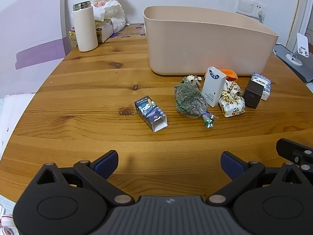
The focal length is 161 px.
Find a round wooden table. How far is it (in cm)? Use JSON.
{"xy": [83, 93], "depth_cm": 27.7}
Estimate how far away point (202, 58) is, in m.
0.287
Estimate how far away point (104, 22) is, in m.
0.445
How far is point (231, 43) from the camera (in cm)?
26.4
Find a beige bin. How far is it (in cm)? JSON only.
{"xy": [209, 44], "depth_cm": 26.4}
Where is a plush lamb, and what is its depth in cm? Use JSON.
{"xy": [107, 5], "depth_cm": 44.6}
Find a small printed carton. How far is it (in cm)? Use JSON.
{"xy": [150, 113], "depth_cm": 21.6}
